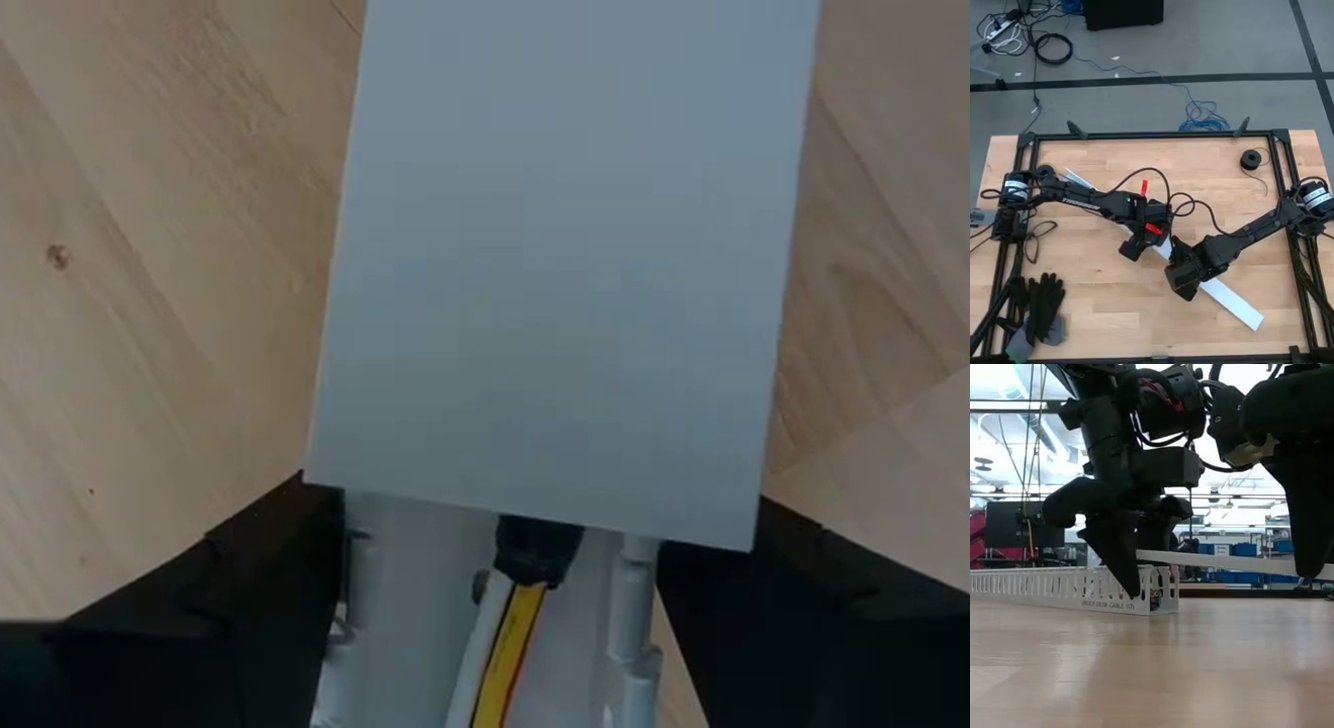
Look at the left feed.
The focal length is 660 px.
Under 200 millimetres from the camera, the channel at <357, 609>? Answer: yes
Are the camera and point <720, 657> separated by more than 100 millimetres? Answer: no
Report the depth value at point <385, 131>. (Unit: millimeters) Answer: 72 millimetres
Calculate the distance from point <756, 357> to the channel at <357, 609>. (Unit: millimeters) Answer: 63 millimetres
What depth does the camera see point <803, 609> at? (Unit: millimeters) Answer: 68 millimetres
how far away is point <803, 438> from the camera in this shot
(Unit: millimeters) Answer: 129 millimetres
Tell me the distance from the viewpoint to point <292, 191>. (Unit: millimeters) Answer: 129 millimetres
